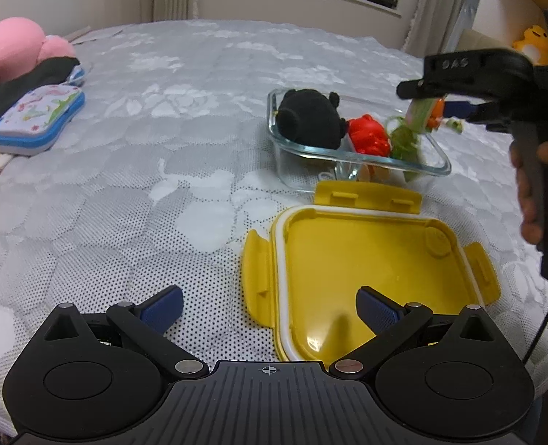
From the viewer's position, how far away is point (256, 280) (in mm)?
166

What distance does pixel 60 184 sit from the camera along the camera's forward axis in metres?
0.216

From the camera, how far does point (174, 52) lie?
1.724 ft

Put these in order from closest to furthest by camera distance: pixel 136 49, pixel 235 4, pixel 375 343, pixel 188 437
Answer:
1. pixel 188 437
2. pixel 375 343
3. pixel 136 49
4. pixel 235 4

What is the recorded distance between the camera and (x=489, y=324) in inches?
2.66

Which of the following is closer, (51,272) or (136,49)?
(51,272)

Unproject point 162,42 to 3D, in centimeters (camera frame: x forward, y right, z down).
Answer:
(60.8, -31.6, -51.7)

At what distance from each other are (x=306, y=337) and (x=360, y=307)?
44 mm

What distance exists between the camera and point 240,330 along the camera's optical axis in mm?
157

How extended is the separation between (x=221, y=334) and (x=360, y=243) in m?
0.128

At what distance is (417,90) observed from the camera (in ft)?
0.595

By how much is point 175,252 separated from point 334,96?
0.737 feet

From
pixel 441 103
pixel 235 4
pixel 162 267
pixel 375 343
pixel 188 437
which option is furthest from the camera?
pixel 235 4

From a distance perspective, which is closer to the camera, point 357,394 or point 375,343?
point 357,394

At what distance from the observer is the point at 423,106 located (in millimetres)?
197

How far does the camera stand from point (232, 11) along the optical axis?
153.8 cm

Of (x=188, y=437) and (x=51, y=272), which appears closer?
(x=188, y=437)

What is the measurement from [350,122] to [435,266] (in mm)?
178

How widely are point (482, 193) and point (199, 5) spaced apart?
211.2 cm

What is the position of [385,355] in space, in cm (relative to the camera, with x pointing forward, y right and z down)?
(6.6, 3.2, 3.7)

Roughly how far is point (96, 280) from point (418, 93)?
0.937 ft

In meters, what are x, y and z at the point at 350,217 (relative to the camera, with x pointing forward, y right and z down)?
(0.226, 0.065, -0.004)

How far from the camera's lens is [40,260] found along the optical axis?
0.521 feet
